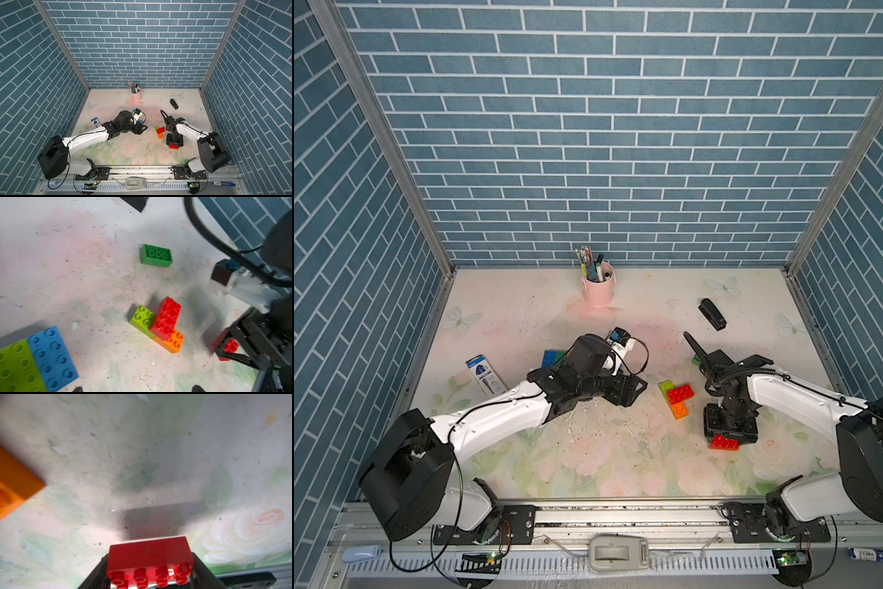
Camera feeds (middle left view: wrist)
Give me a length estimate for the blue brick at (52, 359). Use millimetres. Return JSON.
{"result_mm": 62}
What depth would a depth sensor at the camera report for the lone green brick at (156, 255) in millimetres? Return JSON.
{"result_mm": 299}
